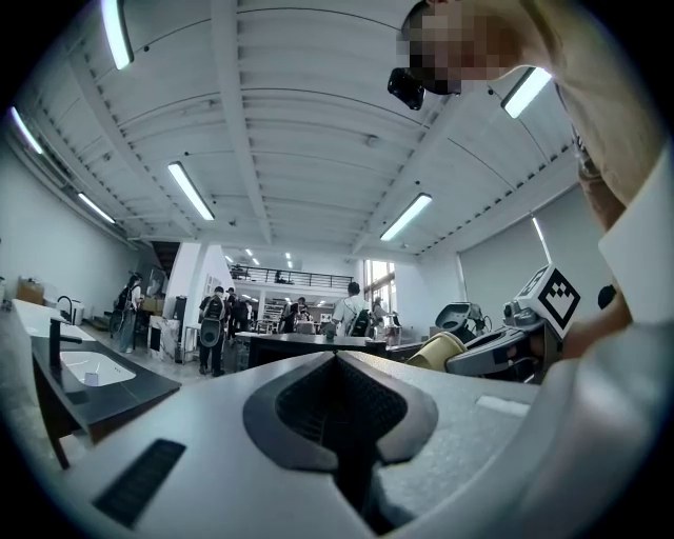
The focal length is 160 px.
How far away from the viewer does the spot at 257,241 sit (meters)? 3.32 m.
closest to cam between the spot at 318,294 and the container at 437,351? The container at 437,351.
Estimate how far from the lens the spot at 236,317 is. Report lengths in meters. 3.35 m.
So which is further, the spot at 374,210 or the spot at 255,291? The spot at 255,291.
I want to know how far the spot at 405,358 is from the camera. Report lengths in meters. 0.36 m.
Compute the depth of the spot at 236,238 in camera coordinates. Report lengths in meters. 3.23 m.
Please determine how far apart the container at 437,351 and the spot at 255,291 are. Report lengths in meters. 5.17 m.
